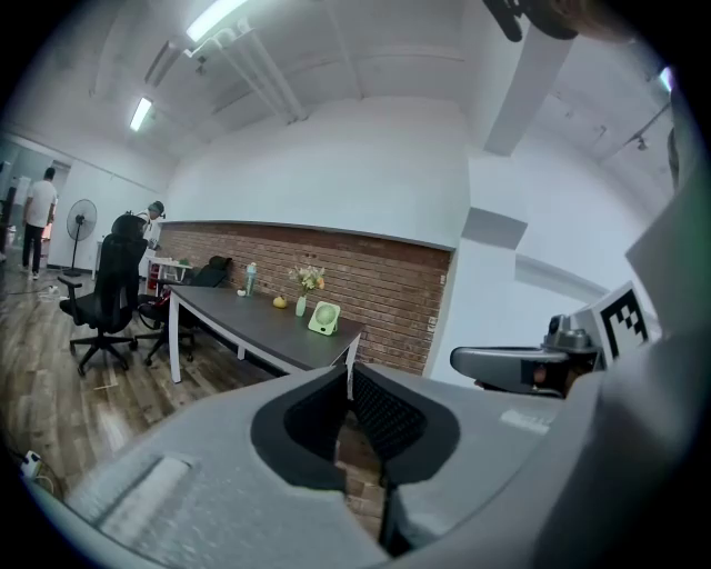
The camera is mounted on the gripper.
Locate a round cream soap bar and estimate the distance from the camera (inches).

round cream soap bar not visible

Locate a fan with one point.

(323, 318)

